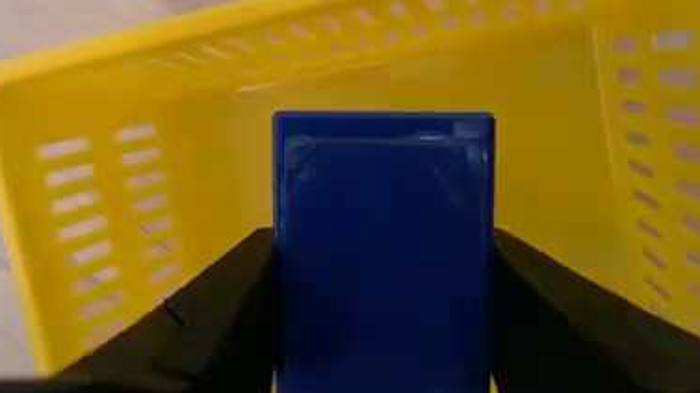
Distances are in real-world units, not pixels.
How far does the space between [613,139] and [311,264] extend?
0.10 meters

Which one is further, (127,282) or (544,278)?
(127,282)

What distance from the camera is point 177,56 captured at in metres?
0.12

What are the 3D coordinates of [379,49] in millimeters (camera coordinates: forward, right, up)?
(144, 7, 36)

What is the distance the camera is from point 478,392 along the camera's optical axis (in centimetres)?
9.1

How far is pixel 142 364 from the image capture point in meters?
0.06

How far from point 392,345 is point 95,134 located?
0.10 m

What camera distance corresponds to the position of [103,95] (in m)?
0.15

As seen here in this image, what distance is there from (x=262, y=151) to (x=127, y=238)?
0.04 metres

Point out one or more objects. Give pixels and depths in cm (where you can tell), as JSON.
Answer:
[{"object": "navy block", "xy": [383, 284], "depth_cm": 9.0}, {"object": "yellow mesh tray", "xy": [108, 175]}]

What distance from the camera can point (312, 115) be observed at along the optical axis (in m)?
0.09

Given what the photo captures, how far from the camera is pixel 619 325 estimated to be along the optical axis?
7.1 cm

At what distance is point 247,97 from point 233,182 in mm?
26

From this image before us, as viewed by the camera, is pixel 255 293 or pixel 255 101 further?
pixel 255 101

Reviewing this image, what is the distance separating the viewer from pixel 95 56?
11.3cm

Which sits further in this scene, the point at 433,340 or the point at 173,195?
the point at 173,195

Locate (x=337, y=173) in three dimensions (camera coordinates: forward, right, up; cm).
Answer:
(8.9, -0.2, 0.4)

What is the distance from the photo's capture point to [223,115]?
17.3cm
